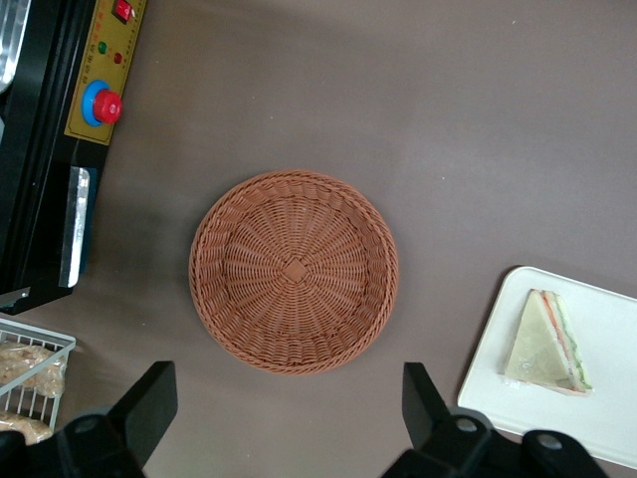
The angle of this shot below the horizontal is 82°.
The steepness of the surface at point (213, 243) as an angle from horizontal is 52°.
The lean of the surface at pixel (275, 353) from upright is 37°.
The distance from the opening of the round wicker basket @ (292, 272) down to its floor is 4.5 cm.
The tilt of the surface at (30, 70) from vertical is 82°.
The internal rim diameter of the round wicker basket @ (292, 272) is 27.1 cm.
